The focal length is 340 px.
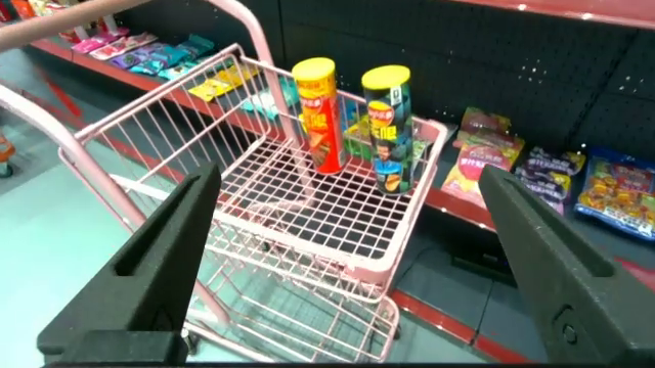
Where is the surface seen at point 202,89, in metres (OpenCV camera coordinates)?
(-0.401, -0.321, 1.077)

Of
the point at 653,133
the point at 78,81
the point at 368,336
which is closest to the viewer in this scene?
the point at 653,133

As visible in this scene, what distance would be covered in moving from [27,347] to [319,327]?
3.352 feet

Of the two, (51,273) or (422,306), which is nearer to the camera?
(422,306)

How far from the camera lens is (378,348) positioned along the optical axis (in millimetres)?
964

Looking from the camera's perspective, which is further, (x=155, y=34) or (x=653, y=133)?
(x=155, y=34)

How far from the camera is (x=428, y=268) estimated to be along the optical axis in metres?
1.052

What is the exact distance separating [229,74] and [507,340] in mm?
1166

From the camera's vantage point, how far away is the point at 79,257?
4.474 feet

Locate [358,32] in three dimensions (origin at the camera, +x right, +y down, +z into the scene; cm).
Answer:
(9.1, -43.8, 93.0)

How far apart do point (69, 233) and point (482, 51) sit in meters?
1.708

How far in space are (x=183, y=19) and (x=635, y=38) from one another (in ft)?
4.487

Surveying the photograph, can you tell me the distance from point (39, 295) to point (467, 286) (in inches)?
60.84

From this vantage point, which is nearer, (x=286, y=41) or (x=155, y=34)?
(x=286, y=41)

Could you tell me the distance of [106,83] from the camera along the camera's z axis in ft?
7.055

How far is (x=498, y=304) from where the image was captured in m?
0.973

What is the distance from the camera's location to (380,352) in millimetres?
956

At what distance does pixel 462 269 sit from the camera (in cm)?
104.4

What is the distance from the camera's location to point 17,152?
1793mm

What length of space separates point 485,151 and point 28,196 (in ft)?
6.515

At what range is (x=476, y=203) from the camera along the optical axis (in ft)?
2.309

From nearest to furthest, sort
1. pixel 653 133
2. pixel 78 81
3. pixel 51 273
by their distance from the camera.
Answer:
pixel 653 133 → pixel 51 273 → pixel 78 81

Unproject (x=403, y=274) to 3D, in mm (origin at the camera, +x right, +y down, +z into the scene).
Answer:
(242, 269, 1041)
